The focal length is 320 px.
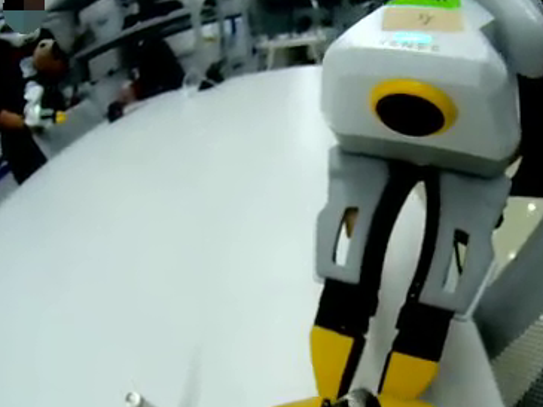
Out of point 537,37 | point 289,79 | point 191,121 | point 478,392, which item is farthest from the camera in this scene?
point 289,79

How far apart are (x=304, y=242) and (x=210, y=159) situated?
303mm

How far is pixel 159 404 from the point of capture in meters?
0.19

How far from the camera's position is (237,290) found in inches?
10.71

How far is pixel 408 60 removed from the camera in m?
0.07

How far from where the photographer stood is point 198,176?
0.50m

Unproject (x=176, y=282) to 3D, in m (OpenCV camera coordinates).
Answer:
(-0.097, 0.074, 0.296)

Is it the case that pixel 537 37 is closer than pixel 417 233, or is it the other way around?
pixel 537 37

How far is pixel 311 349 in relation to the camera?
128mm

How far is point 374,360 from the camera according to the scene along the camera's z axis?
0.610 ft

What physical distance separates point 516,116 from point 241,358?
0.22 metres

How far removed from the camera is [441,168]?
0.390 ft

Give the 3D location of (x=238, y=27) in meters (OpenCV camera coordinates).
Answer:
(-0.412, -1.761, 2.815)

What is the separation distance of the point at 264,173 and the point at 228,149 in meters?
0.15

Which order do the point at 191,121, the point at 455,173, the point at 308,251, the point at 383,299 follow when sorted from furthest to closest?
the point at 191,121 → the point at 308,251 → the point at 383,299 → the point at 455,173

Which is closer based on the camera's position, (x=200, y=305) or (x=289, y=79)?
(x=200, y=305)

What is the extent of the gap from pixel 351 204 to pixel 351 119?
0.04 meters

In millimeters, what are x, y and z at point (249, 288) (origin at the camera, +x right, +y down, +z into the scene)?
(-21, 74, 270)

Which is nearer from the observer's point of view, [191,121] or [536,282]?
[536,282]

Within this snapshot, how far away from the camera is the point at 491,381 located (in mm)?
144

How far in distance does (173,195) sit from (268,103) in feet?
1.61

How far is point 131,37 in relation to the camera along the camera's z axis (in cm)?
198.4

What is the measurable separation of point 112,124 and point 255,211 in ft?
3.76
